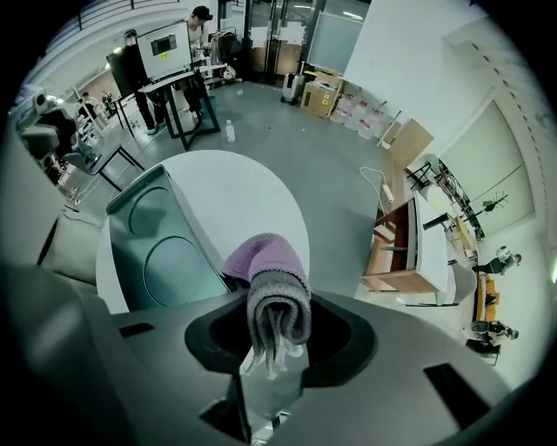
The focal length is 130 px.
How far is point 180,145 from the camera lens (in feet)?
3.794

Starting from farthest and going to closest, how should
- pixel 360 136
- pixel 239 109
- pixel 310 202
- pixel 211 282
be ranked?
pixel 360 136 → pixel 239 109 → pixel 310 202 → pixel 211 282

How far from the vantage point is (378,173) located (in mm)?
1398

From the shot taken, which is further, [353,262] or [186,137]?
[186,137]

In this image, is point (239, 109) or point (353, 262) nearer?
point (353, 262)

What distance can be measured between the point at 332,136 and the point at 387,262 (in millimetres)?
1748

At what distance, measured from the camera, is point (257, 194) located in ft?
0.848

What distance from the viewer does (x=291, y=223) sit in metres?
0.242

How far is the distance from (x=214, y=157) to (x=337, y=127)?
227.2cm

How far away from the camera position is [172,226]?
0.136m

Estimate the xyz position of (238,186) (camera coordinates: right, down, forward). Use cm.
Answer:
(-9.1, -8.1, 26.1)

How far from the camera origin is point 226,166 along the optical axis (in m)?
0.277

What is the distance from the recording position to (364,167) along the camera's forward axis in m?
1.385

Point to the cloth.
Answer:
[265,282]

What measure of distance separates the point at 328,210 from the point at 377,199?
25.81 inches

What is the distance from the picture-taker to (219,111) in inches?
60.01

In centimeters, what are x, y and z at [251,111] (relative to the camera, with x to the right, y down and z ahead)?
(-45.0, -173.0, 158.9)

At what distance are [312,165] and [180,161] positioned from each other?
3.958ft
